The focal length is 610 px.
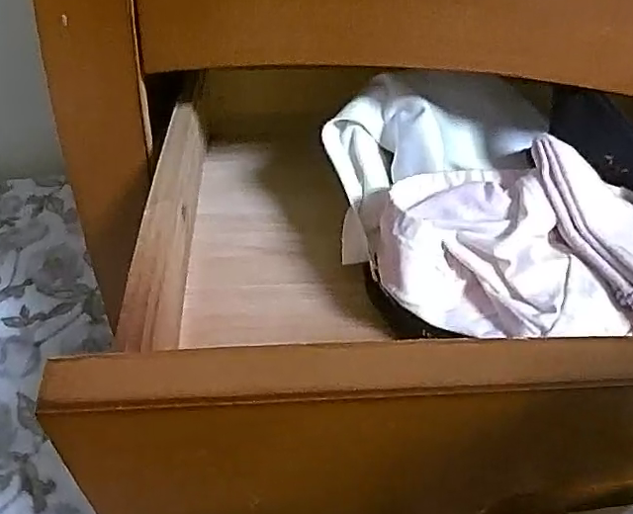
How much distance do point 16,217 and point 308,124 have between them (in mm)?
405

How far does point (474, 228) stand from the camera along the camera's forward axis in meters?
0.279

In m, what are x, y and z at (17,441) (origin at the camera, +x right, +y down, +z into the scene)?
(-0.242, 0.135, 0.426)

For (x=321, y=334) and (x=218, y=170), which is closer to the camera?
(x=321, y=334)

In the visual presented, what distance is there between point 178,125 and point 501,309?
0.191 meters

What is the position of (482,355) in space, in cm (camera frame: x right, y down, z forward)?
(4.4, 2.5, 15.5)

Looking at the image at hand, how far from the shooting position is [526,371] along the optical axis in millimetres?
153

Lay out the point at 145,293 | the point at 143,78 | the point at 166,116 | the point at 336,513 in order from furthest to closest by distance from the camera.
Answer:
the point at 166,116
the point at 143,78
the point at 145,293
the point at 336,513

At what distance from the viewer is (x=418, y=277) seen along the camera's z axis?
0.267 metres

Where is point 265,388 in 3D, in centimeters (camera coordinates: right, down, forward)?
(-1.3, 3.2, 14.7)

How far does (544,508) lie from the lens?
0.201 m

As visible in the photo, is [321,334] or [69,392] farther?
[321,334]

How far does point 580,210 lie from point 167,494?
0.227 metres

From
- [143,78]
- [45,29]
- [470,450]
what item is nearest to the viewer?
[470,450]

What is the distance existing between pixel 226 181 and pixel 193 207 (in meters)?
0.048

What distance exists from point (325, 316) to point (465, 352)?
0.484 ft

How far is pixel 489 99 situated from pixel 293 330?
20.0 centimetres

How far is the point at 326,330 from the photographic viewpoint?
292 mm

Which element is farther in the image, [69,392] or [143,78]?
[143,78]

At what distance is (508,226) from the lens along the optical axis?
0.278 meters

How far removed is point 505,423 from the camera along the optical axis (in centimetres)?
16.0

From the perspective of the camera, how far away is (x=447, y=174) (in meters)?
0.304

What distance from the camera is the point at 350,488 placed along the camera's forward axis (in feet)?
0.582
